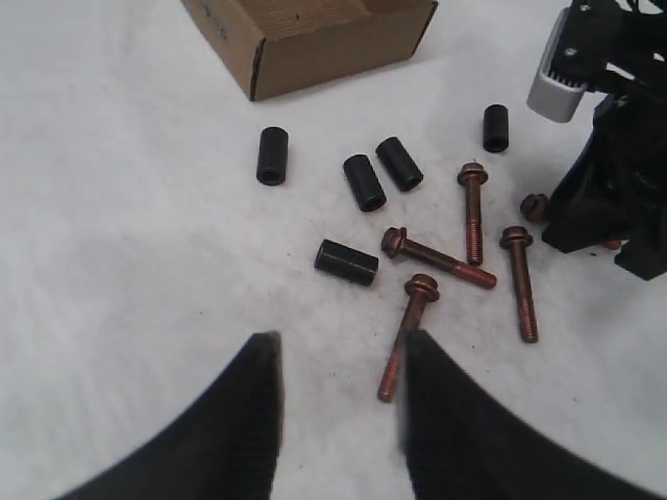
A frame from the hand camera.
**Guess how far the box at pixel (314, 42) is from the lens.
a: 93.0 cm
b: 46.9 cm
c: 33.3 cm
d: 66.0 cm**
c

**Taking 20 cm as the threshold, is the sleeves at pixel (363, 182) beyond it from the camera?
a: Yes
b: No**
a

**Which lies at a shorter distance from the camera: point (324, 79) or point (101, 333)?
a: point (324, 79)
b: point (101, 333)**
b

**What's the depth to point (562, 91)?
a: 12.1 cm
b: 25.2 cm
c: 52.7 cm**
b

**From this vantage point, how far off is point (157, 413)?
a: 12.3 cm
b: 44.7 cm
c: 23.4 cm
d: 85.3 cm**
c

